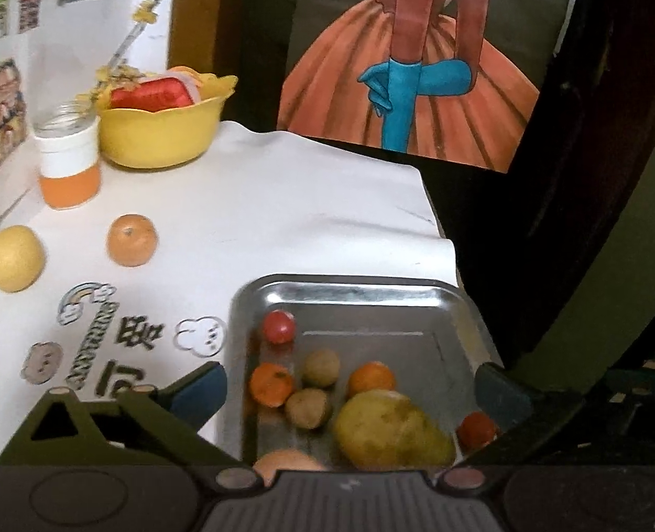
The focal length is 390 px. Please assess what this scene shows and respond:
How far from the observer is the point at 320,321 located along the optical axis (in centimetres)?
31.5

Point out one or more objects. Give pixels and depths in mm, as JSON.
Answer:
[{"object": "lemon", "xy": [14, 258], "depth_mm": 251}, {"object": "orange", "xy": [132, 240], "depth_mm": 308}, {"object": "desk", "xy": [295, 202], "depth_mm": 456}, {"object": "metal tray", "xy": [347, 291], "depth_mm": 334}]

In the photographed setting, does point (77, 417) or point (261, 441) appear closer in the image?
point (77, 417)

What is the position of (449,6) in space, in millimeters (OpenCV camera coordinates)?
(248, -548, 656)

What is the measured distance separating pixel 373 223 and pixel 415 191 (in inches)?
4.92

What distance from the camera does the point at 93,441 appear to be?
6.4 centimetres

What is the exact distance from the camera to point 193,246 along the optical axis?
14.37 inches

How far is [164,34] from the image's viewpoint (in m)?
0.505

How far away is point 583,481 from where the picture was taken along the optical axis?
48 millimetres

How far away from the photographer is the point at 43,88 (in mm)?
322

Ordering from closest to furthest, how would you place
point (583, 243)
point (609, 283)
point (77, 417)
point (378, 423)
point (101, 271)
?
point (77, 417), point (378, 423), point (101, 271), point (609, 283), point (583, 243)

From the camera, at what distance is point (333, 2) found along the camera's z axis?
65.5 centimetres

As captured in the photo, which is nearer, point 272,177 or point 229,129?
point 272,177

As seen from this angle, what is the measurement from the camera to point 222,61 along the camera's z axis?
1.942 feet

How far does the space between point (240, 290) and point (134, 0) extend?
0.511 m

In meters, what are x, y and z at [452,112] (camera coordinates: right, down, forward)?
(0.286, -0.355, 0.817)

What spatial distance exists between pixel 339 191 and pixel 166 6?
0.416 m

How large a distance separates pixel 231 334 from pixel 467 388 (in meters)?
0.185
